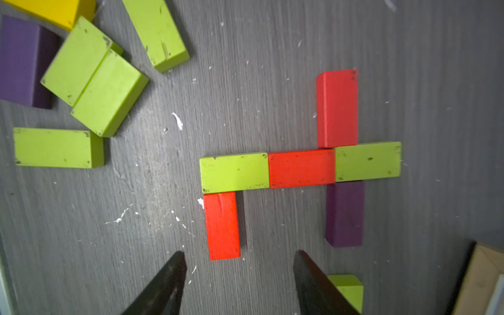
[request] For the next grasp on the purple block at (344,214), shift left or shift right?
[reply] I'm going with right.
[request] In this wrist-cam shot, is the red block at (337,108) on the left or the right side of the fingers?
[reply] My answer: right.
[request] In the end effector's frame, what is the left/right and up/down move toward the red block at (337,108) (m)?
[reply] The gripper should go 0.079 m right and 0.057 m up.
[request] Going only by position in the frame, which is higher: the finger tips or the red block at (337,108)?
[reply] The red block at (337,108) is higher in the frame.
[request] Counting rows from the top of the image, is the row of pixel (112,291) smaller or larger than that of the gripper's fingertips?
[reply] The row number is larger for pixel (112,291).
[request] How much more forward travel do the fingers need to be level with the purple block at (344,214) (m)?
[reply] About 0.058 m.
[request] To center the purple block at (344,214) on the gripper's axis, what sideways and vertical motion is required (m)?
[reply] You'd move 0.090 m right and 0.024 m down.
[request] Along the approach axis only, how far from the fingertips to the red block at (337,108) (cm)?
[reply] Approximately 8.9 cm.
